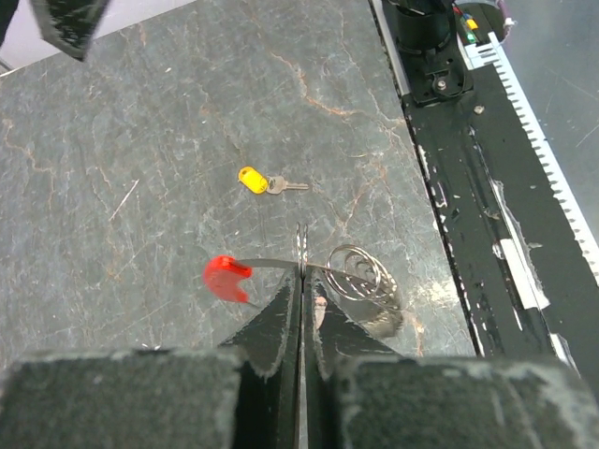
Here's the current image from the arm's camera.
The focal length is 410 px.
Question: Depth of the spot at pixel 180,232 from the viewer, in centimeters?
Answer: approximately 51.1 cm

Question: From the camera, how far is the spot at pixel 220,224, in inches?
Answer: approximately 19.6 in

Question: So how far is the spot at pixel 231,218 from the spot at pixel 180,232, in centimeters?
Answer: approximately 7.1 cm

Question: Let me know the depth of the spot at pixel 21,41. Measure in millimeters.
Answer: approximately 776 mm

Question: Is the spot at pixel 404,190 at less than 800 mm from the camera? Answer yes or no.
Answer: yes

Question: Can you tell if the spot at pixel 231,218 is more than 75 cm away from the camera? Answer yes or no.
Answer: no

